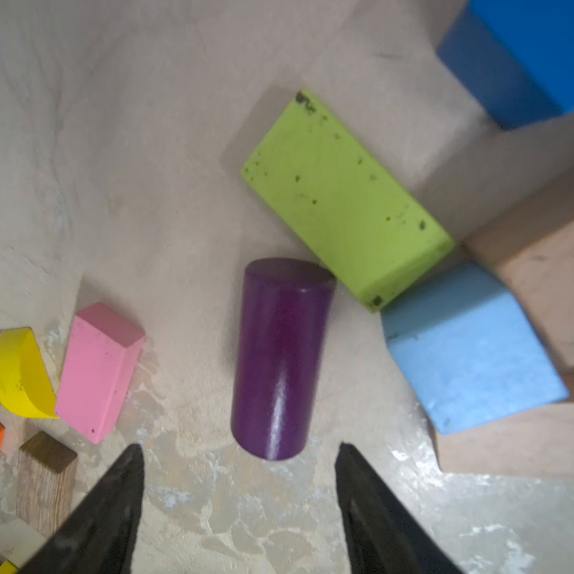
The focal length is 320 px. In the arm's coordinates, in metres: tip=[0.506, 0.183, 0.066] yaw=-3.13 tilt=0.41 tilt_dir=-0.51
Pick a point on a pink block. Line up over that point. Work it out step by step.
Pink block: pixel (99, 369)
Spot straight below the gripper: (260, 431)
Error right in the image ≈ -0.081 m
Error up in the image ≈ 0.000 m
Image right, in the arm's axes = (cos(yaw), sin(yaw)) = (cos(-3.13), sin(-3.13)) = (-1.000, -0.012)
Image up, in the arm's axes = (-sin(yaw), cos(yaw)) = (0.012, -1.000)
Move = error right × image right + error up × image up = -0.081 × (-1.000, -0.012) + 0.000 × (0.012, -1.000) = (0.081, 0.001) m
Target = tip + move = (0.506, 0.183) + (0.081, 0.001) = (0.587, 0.184) m
Length of the move = √(0.081² + 0.001²) = 0.081 m
Lined up before the move (within 0.02 m)? 0.081 ≥ 0.02, so no
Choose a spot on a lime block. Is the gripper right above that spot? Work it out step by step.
Lime block: pixel (345, 198)
Spot straight below the gripper: (260, 431)
Error right in the image ≈ 0.021 m
Error up in the image ≈ 0.072 m
Image right, in the arm's axes = (cos(yaw), sin(yaw)) = (cos(-3.13), sin(-3.13)) = (-1.000, -0.012)
Image up, in the arm's axes = (-sin(yaw), cos(yaw)) = (0.012, -1.000)
Move = error right × image right + error up × image up = 0.021 × (-1.000, -0.012) + 0.072 × (0.012, -1.000) = (-0.020, -0.072) m
Target = tip + move = (0.506, 0.183) + (-0.020, -0.072) = (0.486, 0.111) m
Length of the move = √((-0.020)² + (-0.072)²) = 0.075 m
Lined up (within 0.02 m)? 0.075 ≥ 0.02, so no
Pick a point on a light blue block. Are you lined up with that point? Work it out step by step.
Light blue block: pixel (468, 348)
Spot straight below the gripper: (260, 431)
Error right in the image ≈ 0.053 m
Error up in the image ≈ 0.039 m
Image right, in the arm's axes = (cos(yaw), sin(yaw)) = (cos(-3.13), sin(-3.13)) = (-1.000, -0.012)
Image up, in the arm's axes = (-sin(yaw), cos(yaw)) = (0.012, -1.000)
Move = error right × image right + error up × image up = 0.053 × (-1.000, -0.012) + 0.039 × (0.012, -1.000) = (-0.053, -0.040) m
Target = tip + move = (0.506, 0.183) + (-0.053, -0.040) = (0.453, 0.143) m
Length of the move = √((-0.053)² + (-0.040)²) = 0.066 m
Lined up (within 0.02 m)? 0.066 ≥ 0.02, so no
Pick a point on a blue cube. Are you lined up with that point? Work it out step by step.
Blue cube: pixel (562, 54)
Spot straight below the gripper: (260, 431)
Error right in the image ≈ 0.059 m
Error up in the image ≈ 0.098 m
Image right, in the arm's axes = (cos(yaw), sin(yaw)) = (cos(-3.13), sin(-3.13)) = (-1.000, -0.012)
Image up, in the arm's axes = (-sin(yaw), cos(yaw)) = (0.012, -1.000)
Move = error right × image right + error up × image up = 0.059 × (-1.000, -0.012) + 0.098 × (0.012, -1.000) = (-0.058, -0.099) m
Target = tip + move = (0.506, 0.183) + (-0.058, -0.099) = (0.448, 0.084) m
Length of the move = √((-0.058)² + (-0.099)²) = 0.115 m
Lined up (within 0.02 m)? 0.115 ≥ 0.02, so no
